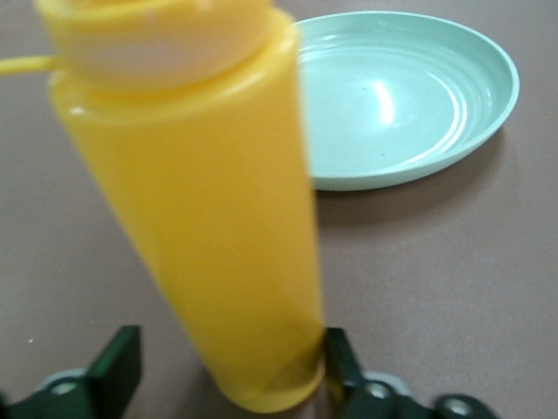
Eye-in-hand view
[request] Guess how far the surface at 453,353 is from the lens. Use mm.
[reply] Roughly 164 millimetres
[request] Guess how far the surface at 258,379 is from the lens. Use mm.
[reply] Roughly 141 millimetres
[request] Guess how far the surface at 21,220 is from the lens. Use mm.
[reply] Roughly 252 millimetres
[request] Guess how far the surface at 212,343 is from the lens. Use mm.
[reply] Roughly 128 millimetres
